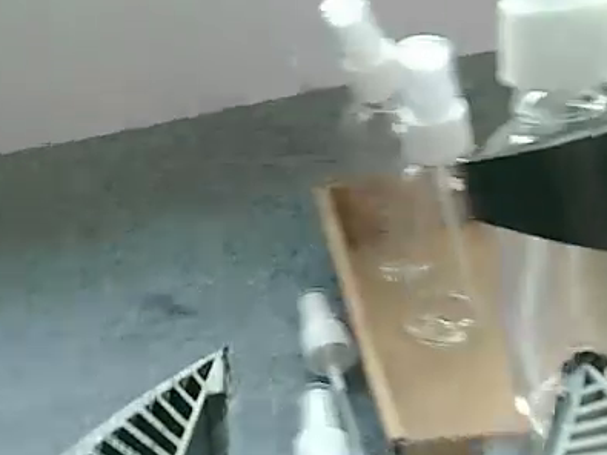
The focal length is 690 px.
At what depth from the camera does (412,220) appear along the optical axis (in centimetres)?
36.7

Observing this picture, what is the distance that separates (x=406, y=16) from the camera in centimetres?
48.2

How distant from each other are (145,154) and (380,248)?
0.182 meters

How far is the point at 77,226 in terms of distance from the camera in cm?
41.3

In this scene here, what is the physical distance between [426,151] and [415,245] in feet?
0.278

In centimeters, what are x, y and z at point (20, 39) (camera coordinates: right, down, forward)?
(-19.0, -12.7, 46.4)

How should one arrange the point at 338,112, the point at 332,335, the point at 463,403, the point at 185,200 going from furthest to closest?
the point at 338,112 > the point at 185,200 > the point at 332,335 > the point at 463,403

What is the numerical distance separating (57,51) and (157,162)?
110mm

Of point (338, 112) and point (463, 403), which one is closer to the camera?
point (463, 403)

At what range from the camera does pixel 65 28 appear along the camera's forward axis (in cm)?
46.2

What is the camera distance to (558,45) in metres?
0.163

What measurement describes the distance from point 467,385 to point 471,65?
0.250 meters

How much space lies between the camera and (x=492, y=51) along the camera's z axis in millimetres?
485

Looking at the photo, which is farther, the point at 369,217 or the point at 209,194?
the point at 209,194

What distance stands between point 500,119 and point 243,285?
0.614ft

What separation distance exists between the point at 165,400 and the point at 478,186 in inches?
3.68

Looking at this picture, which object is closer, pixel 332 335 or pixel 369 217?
pixel 332 335

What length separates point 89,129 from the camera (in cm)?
48.8

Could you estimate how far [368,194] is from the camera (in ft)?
1.212

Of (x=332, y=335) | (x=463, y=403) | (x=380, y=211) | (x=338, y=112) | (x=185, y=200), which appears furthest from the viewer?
(x=338, y=112)

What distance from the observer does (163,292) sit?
14.36 inches

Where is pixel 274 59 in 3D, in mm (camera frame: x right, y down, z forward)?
(-21, -117, 492)

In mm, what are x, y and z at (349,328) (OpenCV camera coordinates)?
(22, 48, 331)
